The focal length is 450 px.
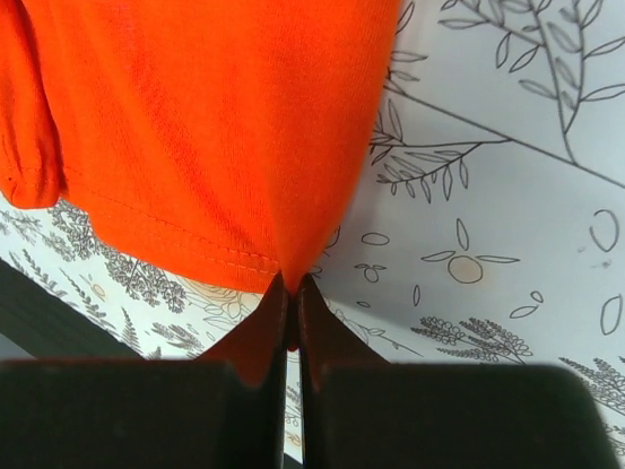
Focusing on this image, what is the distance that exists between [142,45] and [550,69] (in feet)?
0.331

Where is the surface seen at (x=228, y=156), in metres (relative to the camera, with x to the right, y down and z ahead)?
(-0.024, -0.023, 0.129)

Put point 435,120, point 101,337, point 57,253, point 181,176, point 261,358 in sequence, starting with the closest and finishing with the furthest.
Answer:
point 261,358 → point 435,120 → point 181,176 → point 57,253 → point 101,337

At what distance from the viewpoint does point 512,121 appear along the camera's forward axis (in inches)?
3.68

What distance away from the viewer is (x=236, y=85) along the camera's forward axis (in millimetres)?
115

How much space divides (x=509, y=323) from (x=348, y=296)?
48 mm

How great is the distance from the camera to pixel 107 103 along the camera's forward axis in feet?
0.453

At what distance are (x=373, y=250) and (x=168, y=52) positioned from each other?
0.079 m

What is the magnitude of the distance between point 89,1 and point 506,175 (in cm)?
11.8

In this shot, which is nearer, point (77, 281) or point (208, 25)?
point (208, 25)

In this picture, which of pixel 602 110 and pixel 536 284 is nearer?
pixel 602 110

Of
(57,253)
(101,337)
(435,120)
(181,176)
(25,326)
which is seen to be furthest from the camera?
(25,326)

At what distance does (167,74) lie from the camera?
12.2cm

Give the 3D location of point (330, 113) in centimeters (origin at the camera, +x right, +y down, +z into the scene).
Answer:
(0.4, -2.9, 10.6)

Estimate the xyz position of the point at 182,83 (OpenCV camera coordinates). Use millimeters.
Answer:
(-36, -42, 122)

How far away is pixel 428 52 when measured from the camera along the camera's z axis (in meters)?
0.093

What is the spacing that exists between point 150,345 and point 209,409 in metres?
0.224

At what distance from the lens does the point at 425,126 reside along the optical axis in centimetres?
10.2

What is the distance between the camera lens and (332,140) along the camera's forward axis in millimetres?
109

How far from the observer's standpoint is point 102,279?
219 millimetres

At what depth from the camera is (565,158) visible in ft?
0.306

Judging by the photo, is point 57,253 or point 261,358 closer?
point 261,358

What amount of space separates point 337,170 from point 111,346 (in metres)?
0.213
